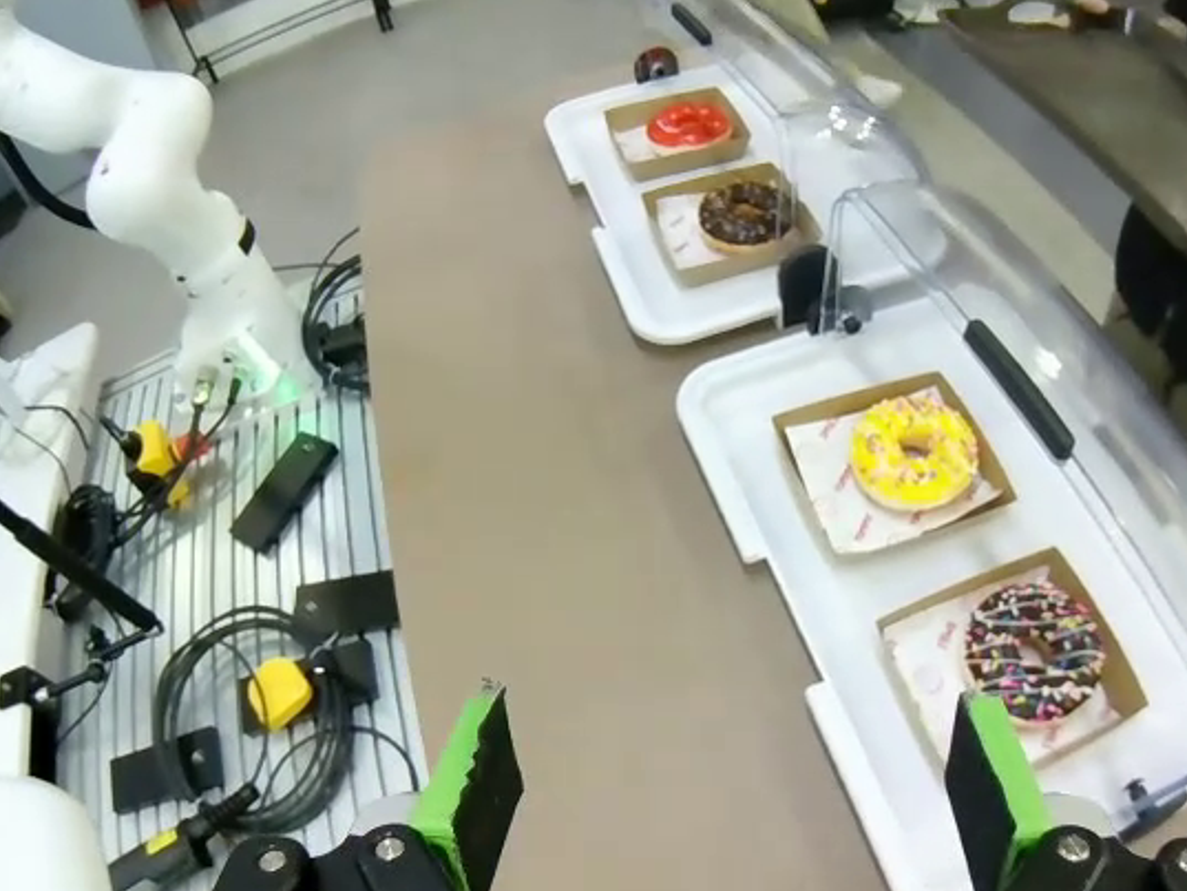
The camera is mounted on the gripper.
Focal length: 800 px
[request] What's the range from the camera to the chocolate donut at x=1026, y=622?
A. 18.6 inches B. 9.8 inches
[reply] A
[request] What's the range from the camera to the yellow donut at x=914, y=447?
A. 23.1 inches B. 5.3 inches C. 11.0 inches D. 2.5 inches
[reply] A
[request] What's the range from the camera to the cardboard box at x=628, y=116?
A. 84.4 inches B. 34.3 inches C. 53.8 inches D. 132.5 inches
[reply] B
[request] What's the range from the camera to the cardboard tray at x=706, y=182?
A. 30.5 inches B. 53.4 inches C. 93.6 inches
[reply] A
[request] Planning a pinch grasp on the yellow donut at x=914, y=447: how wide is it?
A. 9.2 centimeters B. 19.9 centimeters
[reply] A
